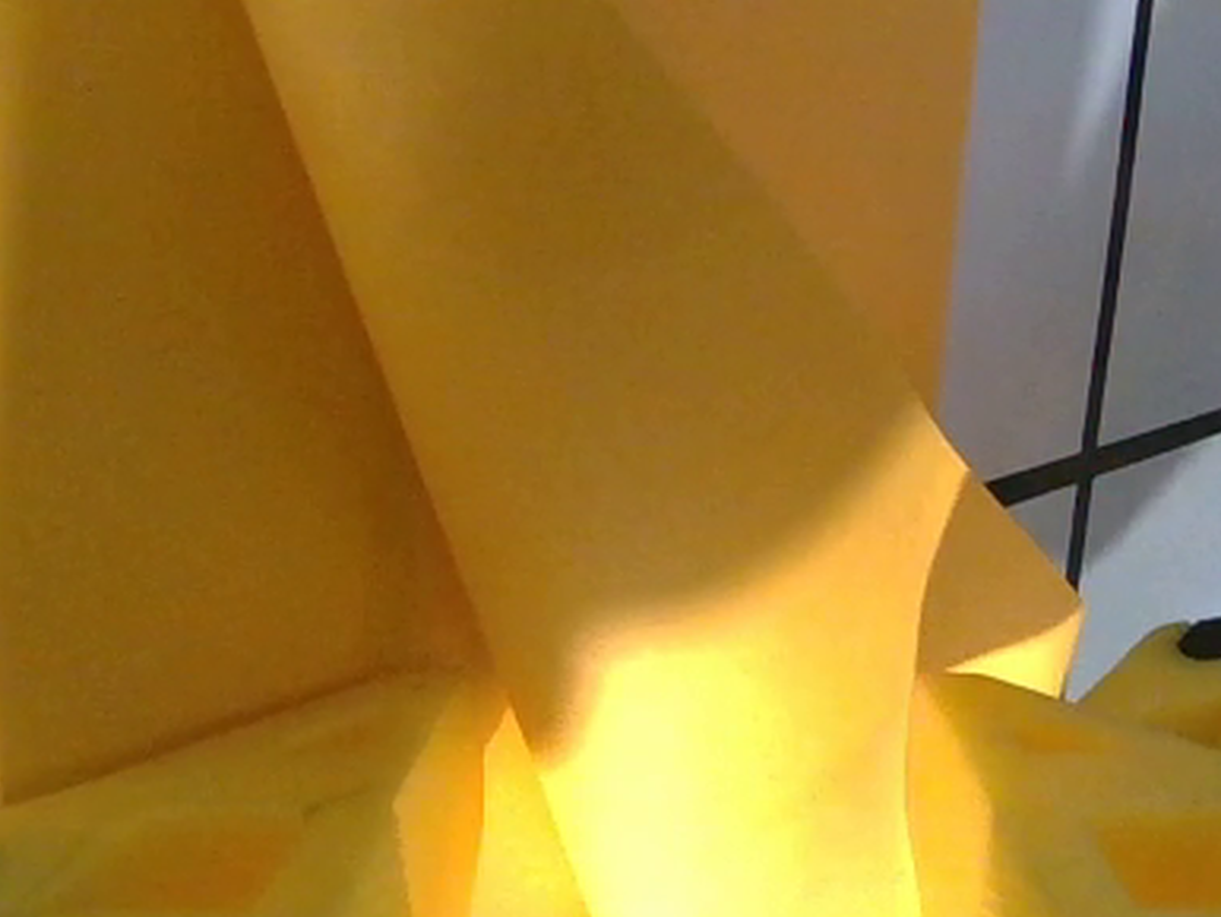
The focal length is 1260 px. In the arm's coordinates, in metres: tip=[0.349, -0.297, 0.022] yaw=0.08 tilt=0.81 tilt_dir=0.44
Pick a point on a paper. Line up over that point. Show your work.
Paper: pixel (612, 301)
Spot straight below the gripper: (686, 731)
Offset right in the image ≈ -0.010 m
Offset up in the image ≈ 0.036 m
Image right, in the arm's axes = (cos(yaw), sin(yaw)) = (cos(0.08), sin(0.08)) = (0.997, 0.080)
Image up, in the arm's axes = (-sin(yaw), cos(yaw)) = (-0.080, 0.997)
Move = offset right * image right + offset up * image up = -0.010 * (0.997, 0.080) + 0.036 * (-0.080, 0.997) = (-0.013, 0.035) m
Goal = tip + move = (0.349, -0.297) + (-0.013, 0.035) = (0.336, -0.262) m
Distance to move = sqrt((-0.013)^2 + 0.035^2) = 0.037 m
Lined up to begin with (within 0.02 m)? 0.037 >= 0.02, so no
